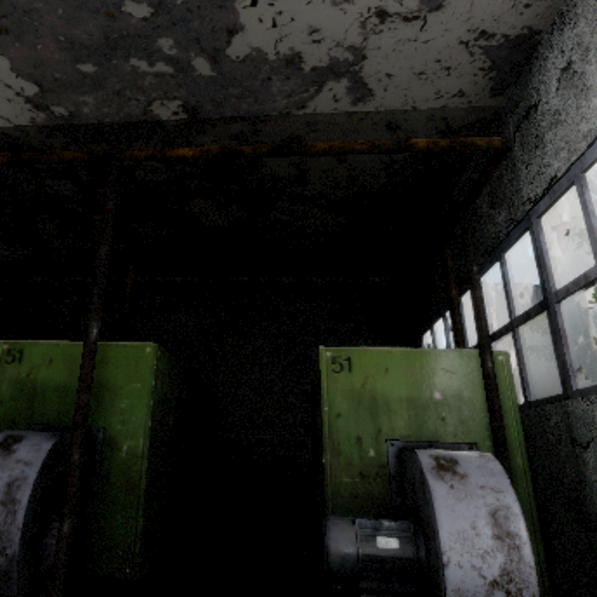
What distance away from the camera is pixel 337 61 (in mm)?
7522

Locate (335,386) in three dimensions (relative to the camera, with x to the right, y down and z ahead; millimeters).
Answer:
(345, 904, 6604)

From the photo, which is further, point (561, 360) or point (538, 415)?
point (538, 415)

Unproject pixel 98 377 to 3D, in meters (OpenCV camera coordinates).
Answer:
(-2.42, 0.91, 6.57)

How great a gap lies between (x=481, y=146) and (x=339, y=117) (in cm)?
412

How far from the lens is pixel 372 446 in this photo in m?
6.46

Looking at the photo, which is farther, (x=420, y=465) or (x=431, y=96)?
(x=431, y=96)

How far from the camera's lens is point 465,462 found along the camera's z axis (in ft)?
17.7

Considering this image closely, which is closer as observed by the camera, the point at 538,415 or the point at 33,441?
the point at 33,441

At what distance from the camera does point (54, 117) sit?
8.49m

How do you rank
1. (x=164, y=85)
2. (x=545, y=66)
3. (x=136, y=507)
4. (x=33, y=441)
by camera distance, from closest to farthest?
(x=33, y=441) < (x=136, y=507) < (x=545, y=66) < (x=164, y=85)

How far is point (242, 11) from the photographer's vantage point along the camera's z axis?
6445mm

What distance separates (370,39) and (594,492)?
5904 mm

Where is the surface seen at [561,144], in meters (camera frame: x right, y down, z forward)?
(3.13, -1.94, 7.15)

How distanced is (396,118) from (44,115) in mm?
5857

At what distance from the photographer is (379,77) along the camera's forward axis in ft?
26.0

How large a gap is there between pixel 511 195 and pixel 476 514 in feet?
17.6

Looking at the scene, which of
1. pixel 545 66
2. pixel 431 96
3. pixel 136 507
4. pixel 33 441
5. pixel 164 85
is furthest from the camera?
pixel 431 96

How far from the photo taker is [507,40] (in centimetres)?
733

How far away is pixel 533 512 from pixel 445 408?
3.84ft

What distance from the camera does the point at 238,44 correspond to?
23.1 feet

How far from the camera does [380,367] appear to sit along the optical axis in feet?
21.9

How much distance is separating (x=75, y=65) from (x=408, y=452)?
21.3 feet
